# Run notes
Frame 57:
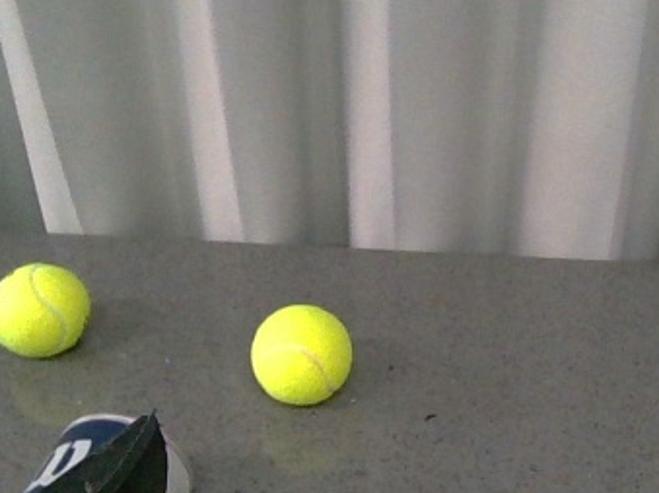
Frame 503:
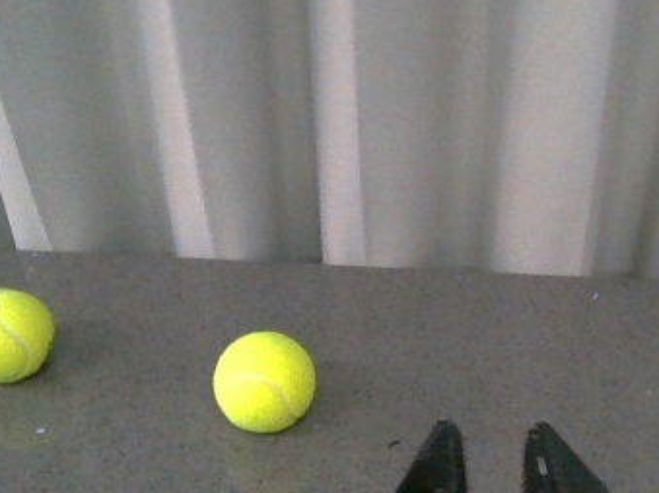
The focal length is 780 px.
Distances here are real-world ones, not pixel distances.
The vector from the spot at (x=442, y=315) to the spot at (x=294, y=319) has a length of 12.5 centimetres.
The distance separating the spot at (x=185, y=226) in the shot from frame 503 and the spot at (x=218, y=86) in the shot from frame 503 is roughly 14.9 centimetres.
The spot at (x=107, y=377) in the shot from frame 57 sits 57.6 centimetres from the camera.
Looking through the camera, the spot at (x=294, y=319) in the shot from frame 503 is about 65.7 centimetres away.
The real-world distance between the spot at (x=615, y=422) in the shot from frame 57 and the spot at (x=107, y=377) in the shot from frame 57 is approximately 36.1 centimetres.
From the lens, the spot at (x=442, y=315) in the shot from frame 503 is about 65.4 centimetres away.
